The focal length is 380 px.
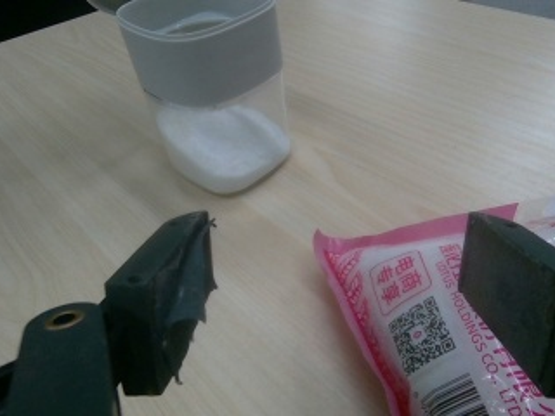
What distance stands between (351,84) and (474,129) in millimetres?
115

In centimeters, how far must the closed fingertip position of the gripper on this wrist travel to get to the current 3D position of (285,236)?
11.1

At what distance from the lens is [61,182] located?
0.279 m

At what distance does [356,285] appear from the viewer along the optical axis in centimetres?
17.2

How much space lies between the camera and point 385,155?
0.862 ft

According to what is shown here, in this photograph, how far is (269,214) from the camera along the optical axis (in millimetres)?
235

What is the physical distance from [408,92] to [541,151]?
115 millimetres

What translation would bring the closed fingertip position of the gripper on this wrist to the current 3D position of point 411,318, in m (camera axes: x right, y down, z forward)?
(0.033, 0.034, 0.023)

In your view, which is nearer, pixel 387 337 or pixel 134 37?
pixel 387 337

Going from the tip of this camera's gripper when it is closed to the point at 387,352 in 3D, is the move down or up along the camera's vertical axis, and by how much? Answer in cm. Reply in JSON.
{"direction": "down", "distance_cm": 4.9}

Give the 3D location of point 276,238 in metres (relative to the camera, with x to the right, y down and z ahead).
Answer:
(0.000, 0.018, 0.222)

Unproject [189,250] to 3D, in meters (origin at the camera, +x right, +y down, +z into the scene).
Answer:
(-0.019, 0.009, 0.085)

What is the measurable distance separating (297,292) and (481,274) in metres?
0.119

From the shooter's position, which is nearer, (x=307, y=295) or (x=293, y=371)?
(x=293, y=371)

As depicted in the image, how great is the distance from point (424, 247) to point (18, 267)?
0.225 meters

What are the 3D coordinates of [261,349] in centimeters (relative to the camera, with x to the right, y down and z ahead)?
(-0.7, 6.6, 17.7)

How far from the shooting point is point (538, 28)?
383 mm

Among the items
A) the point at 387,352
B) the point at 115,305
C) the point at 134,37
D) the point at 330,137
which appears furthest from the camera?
the point at 330,137

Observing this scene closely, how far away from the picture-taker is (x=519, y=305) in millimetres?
72

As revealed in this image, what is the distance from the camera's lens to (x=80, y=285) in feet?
0.703

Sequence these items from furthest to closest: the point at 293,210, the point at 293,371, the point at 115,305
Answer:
the point at 293,210 → the point at 293,371 → the point at 115,305

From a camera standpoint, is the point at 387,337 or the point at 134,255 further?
the point at 387,337

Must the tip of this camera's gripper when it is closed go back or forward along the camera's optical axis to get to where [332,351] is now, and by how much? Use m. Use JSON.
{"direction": "forward", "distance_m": 0.061}

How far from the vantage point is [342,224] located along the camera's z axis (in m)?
0.223

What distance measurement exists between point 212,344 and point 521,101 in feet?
0.972

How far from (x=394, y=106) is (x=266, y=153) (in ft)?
0.417

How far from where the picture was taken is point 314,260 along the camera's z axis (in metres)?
0.208
